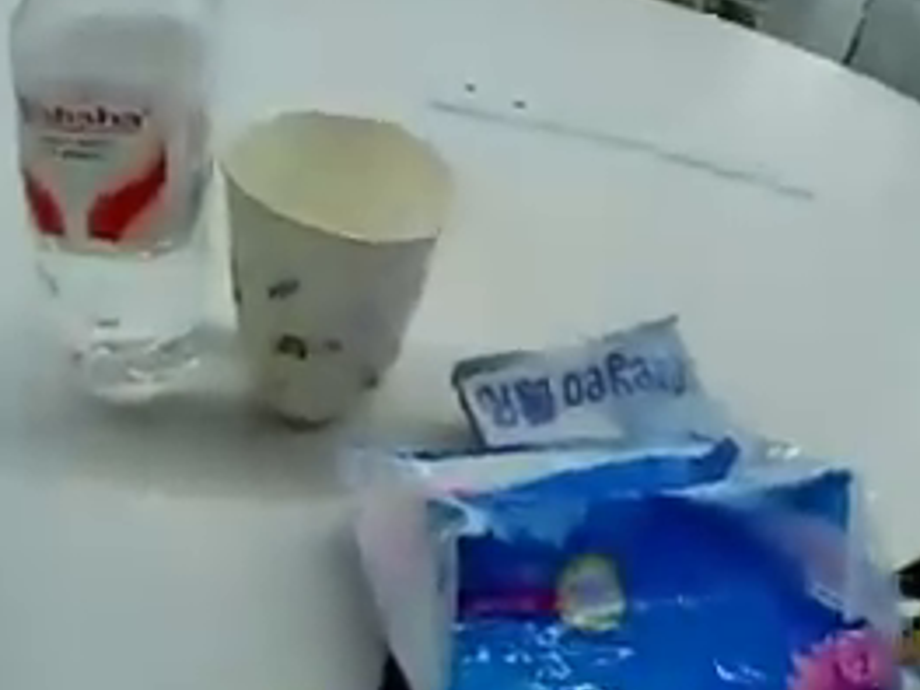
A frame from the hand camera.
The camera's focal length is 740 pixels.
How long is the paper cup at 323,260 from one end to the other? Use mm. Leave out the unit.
96
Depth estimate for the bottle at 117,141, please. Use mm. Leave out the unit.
159
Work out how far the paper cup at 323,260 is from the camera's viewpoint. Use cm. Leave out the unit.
18.3
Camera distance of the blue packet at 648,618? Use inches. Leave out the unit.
6.7
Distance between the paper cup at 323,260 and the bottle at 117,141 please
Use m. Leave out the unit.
0.062
